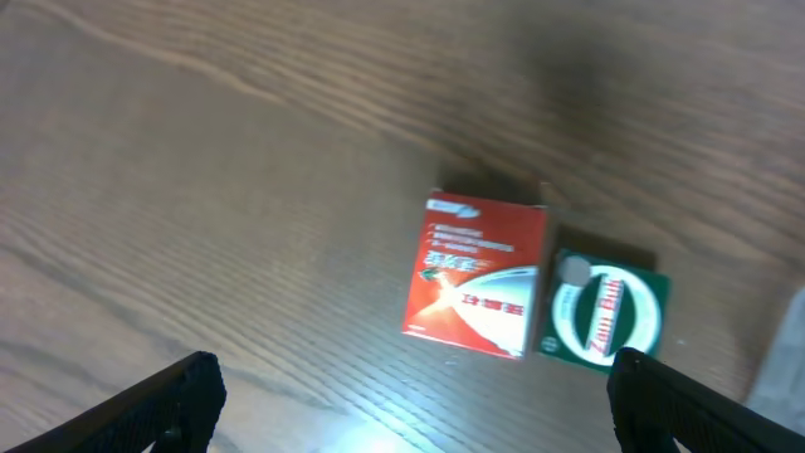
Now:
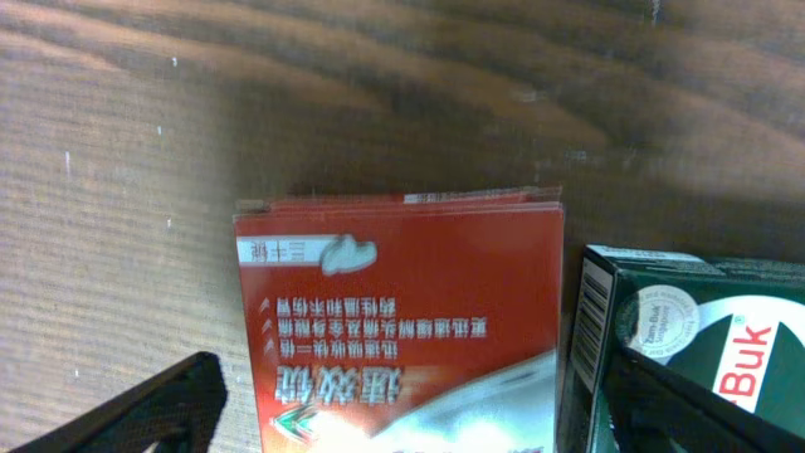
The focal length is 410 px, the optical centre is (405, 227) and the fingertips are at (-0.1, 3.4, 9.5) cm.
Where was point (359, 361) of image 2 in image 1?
[461, 253]
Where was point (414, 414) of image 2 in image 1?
[477, 279]
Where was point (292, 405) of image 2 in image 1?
[429, 266]
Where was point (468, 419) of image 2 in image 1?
[497, 285]
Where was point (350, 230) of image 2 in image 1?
[471, 203]
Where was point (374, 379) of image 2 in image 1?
[464, 261]
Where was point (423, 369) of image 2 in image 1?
[485, 261]
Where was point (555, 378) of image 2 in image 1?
[533, 278]
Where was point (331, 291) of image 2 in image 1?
[458, 224]
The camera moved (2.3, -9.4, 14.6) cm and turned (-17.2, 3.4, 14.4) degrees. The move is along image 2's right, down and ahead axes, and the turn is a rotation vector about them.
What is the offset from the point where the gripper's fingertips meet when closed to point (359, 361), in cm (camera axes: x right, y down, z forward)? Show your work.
In image 1: (461, 253)
Lens distortion: small
With the camera's turn undone = (461, 253) rotated by (17.2, -3.4, -14.4) degrees = (427, 117)
Shift in y = 117 − 361 = -244 px
Pixels from centre = 117 − 227 = -110 px
Depth = (focal length × move down − pixels from centre × move ahead) / shift = (410 × (-9.4) − (-110) × 14.6) / (-244) = (-3854 − (-1606)) / (-244) = -2248 / (-244) = 9.2 cm
Right of the camera = (x − centre x) × depth / focal length = (359 − 405) × 9.2 / 410 = -1.0 cm
Down from the camera = (y − centre y) × depth / focal length = (361 − 227) × 9.2 / 410 = 3.0 cm
Offset = (right, down, depth) − fingertips = (-1.0, 3.0, 9.2) − (-0.1, 3.4, 9.5) = (-0.9, -0.4, -0.3) cm
Would the fingertips close on that exact spot? yes
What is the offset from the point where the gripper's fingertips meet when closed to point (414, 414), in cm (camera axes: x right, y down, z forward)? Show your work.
In image 1: (477, 279)
Lens distortion: small
With the camera's turn undone = (477, 279) rotated by (17.2, -3.4, -14.4) degrees = (448, 140)
Shift in y = 140 − 414 = -274 px
Pixels from centre = 140 − 227 = -87 px
Depth = (focal length × move down − pixels from centre × move ahead) / shift = (410 × (-9.4) − (-87) × 14.6) / (-274) = (-3854 − (-1270.2)) / (-274) = -2583.8 / (-274) = 9.4 cm
Right of the camera = (x − centre x) × depth / focal length = (414 − 405) × 9.4 / 410 = 0.2 cm
Down from the camera = (y − centre y) × depth / focal length = (414 − 227) × 9.4 / 410 = 4.3 cm
Offset = (right, down, depth) − fingertips = (0.2, 4.3, 9.4) − (-0.1, 3.4, 9.5) = (0.3, 0.9, -0.1) cm
Would the fingertips close on that exact spot? yes
